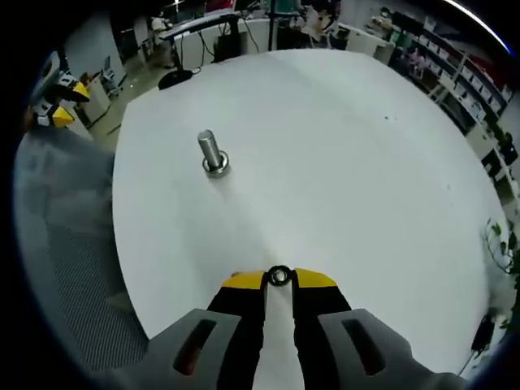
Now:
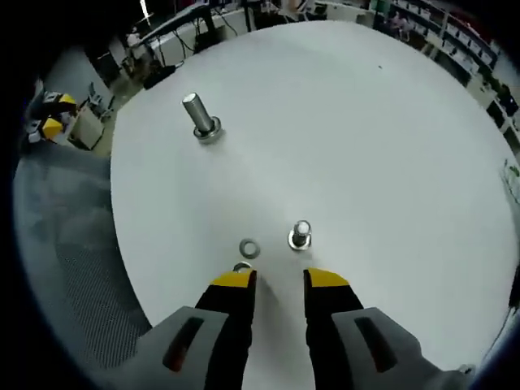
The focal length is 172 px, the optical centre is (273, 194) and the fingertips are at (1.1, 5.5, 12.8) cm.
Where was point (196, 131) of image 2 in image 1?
[205, 162]
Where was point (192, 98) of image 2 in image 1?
[207, 138]
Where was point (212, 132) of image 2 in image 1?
[220, 168]
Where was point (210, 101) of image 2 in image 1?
[220, 124]
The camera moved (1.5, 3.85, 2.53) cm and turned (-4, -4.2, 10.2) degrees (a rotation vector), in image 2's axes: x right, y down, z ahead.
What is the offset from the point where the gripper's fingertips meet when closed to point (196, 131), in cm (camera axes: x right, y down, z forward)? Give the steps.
Match in image 1: (205, 162)
Lens distortion: too large to triangulate
Estimated depth ≈ 19.1 cm
Right of the camera ≈ -9.8 cm
Down from the camera ≈ -8.0 cm
Offset = (right, down, depth) − fingertips = (-9.8, -8.0, 19.1) − (1.1, 5.5, 12.8) = (-10.9, -13.5, 6.3) cm
Would closing now pinch that exact spot? no
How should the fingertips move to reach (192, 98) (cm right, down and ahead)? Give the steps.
Match in image 1: (207, 138)
Lens distortion: too large to triangulate
Estimated depth ≈ 14.2 cm
Right of the camera ≈ -8.3 cm
Down from the camera ≈ -9.8 cm
Offset = (right, down, depth) − fingertips = (-8.3, -9.8, 14.2) − (1.1, 5.5, 12.8) = (-9.4, -15.3, 1.4) cm
Would closing now pinch that exact spot? no
